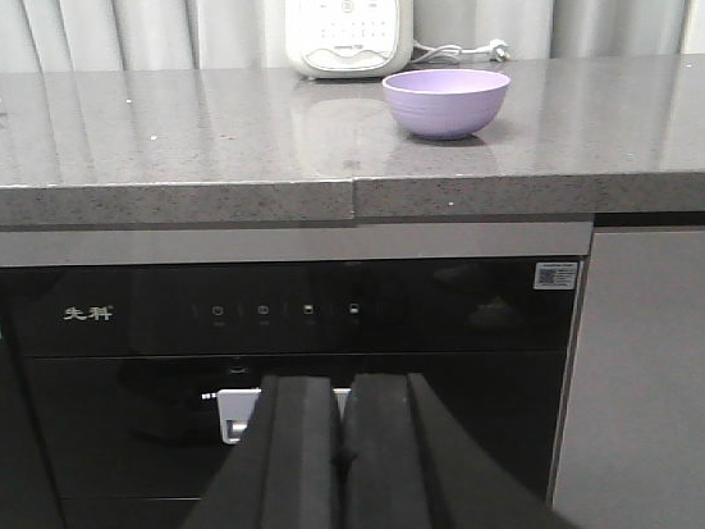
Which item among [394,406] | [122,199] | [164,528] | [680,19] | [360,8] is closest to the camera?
[394,406]

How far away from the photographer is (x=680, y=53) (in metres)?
1.148

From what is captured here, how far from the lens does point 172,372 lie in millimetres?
699

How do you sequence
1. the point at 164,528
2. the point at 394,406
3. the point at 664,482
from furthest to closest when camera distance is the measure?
the point at 164,528
the point at 664,482
the point at 394,406

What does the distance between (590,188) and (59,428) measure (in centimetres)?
62.9

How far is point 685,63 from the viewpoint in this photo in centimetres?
105.6

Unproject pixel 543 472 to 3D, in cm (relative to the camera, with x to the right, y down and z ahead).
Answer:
(21.9, 23.9, 74.2)

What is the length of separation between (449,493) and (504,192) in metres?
0.532

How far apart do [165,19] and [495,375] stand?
0.871m

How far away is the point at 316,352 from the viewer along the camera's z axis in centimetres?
68.3

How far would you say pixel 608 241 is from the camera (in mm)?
615

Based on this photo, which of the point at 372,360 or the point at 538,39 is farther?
the point at 538,39

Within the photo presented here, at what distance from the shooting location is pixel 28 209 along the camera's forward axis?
0.603 metres

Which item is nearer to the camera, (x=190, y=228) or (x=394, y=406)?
(x=394, y=406)

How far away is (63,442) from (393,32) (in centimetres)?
71.9

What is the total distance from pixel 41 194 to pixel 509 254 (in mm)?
452

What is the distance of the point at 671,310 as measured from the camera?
64.5cm

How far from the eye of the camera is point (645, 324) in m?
0.652

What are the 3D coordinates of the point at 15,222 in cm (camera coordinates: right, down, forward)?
(-32.4, -4.1, 61.0)

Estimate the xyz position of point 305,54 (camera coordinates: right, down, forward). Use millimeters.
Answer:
(-73, -325, 976)

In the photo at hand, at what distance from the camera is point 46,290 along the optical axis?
65.6cm

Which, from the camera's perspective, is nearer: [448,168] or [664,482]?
[448,168]

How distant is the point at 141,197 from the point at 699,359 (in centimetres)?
58.4
